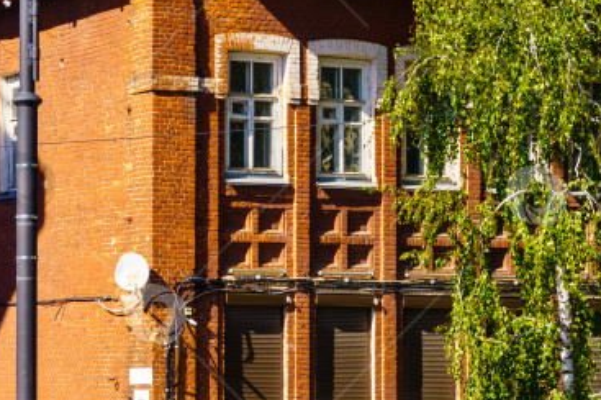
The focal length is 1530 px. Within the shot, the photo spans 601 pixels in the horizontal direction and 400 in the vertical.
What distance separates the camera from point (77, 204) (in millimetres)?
22371

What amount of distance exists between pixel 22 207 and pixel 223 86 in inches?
197

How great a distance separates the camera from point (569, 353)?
18.7 metres

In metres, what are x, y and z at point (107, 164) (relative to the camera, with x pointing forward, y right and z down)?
(21.74, -2.76, -0.50)

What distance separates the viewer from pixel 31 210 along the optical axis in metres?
17.1

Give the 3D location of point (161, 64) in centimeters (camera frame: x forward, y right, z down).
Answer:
(2101, -192, -186)

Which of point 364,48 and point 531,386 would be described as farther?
point 364,48

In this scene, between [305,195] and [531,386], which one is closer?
[531,386]

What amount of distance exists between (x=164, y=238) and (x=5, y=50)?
5.29m

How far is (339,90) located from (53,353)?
18.9 feet

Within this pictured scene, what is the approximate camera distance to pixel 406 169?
2256 cm

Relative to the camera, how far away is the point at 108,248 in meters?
21.6

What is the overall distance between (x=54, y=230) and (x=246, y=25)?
4346 mm

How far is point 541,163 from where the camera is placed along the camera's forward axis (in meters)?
17.9

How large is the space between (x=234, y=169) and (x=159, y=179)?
1.26 meters

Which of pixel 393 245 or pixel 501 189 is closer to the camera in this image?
pixel 501 189

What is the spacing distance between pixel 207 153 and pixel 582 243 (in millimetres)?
6038

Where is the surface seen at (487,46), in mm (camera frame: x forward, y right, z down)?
(17520, 2130, -1749)

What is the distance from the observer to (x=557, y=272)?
706 inches

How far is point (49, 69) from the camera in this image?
917 inches

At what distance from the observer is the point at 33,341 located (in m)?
17.3
